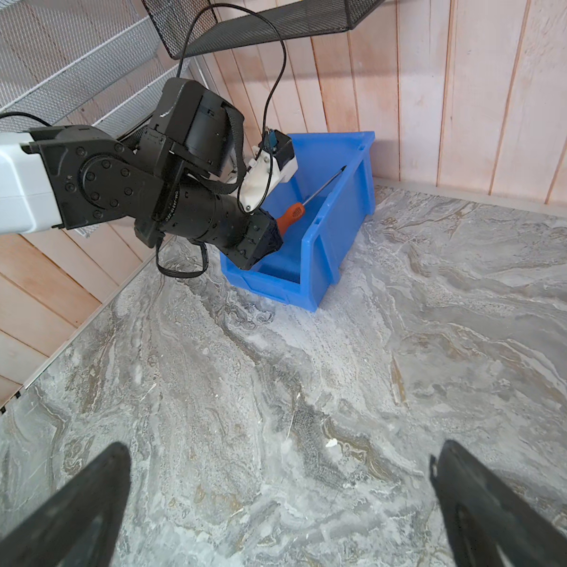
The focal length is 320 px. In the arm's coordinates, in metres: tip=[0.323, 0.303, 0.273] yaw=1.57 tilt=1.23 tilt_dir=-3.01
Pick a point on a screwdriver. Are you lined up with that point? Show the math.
Screwdriver: pixel (295, 211)
Where the gripper would land if lowered straight down: (377, 541)
Error right in the picture: about -0.039 m
Error up in the picture: about 0.373 m
Picture right, in the arm's axes = (cos(yaw), sin(yaw)) = (cos(1.57), sin(1.57)) = (0.001, 1.000)
Picture up, in the arm's axes = (-sin(yaw), cos(yaw)) = (-1.000, 0.001)
Move = error right * picture right + error up * picture up = -0.039 * (0.001, 1.000) + 0.373 * (-1.000, 0.001) = (-0.373, -0.039) m
New position = tip + move = (0.323, 0.303) + (-0.373, -0.039) = (-0.050, 0.264) m
Length of the move = sqrt((-0.373)^2 + (-0.039)^2) = 0.375 m
Lined up (within 0.02 m)? 0.375 >= 0.02, so no
